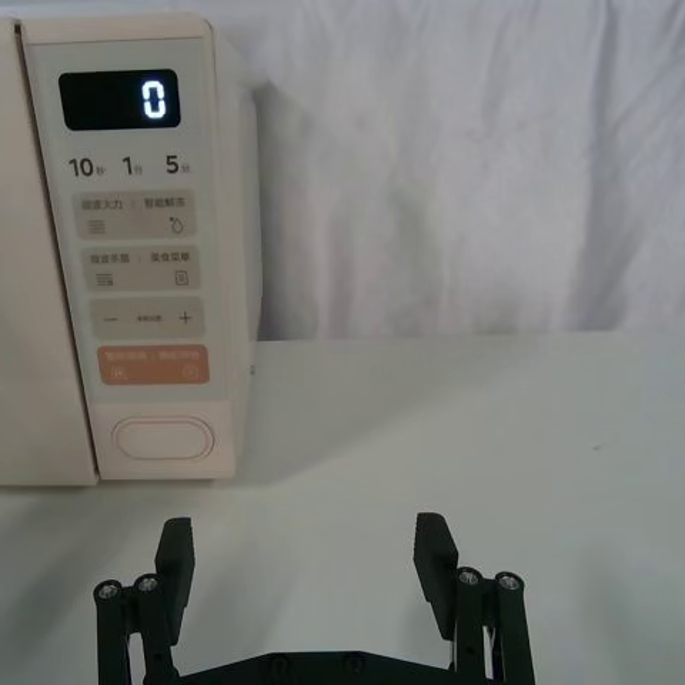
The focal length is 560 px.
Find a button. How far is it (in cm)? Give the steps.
Position in the image: (161, 435)
Endpoints: (114, 438), (213, 438)
Size in the image = 213 - 114 = 99 px
Actual size ≈ 5.6 cm
Distance from the camera = focal length · actual size / size in the image = 560 · 5.6 / 99 = 31.7 cm
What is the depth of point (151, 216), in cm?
26.3
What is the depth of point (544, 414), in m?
0.407
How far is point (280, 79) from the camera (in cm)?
51.7
